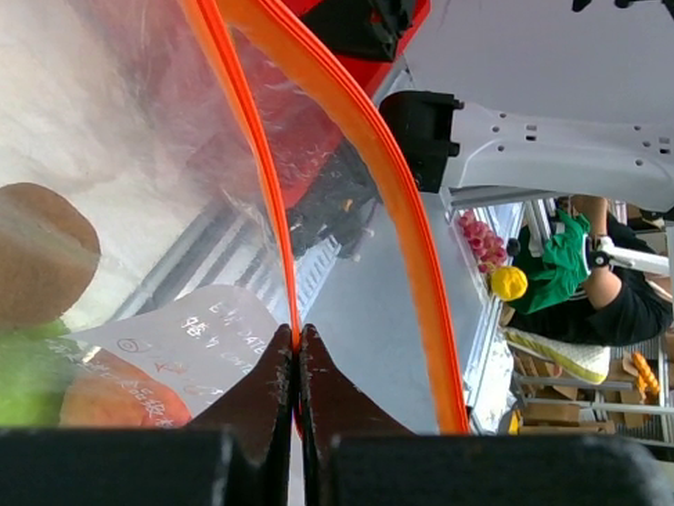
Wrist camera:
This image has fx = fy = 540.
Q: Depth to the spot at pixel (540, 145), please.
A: 47.3 cm.
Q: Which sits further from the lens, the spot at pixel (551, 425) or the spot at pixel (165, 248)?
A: The spot at pixel (551, 425).
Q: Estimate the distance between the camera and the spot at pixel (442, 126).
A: 49.1 cm.
